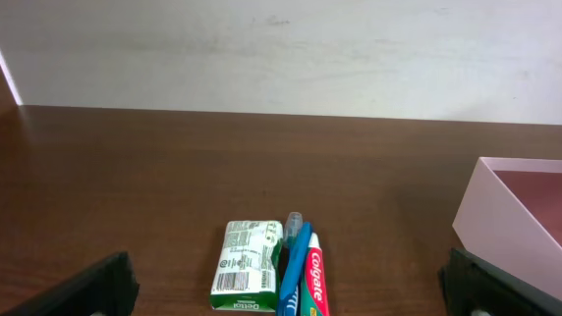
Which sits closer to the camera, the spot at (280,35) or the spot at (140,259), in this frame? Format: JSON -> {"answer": "spot at (140,259)"}
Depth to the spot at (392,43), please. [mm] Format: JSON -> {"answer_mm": 547}
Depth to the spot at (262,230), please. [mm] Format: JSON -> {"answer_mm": 305}
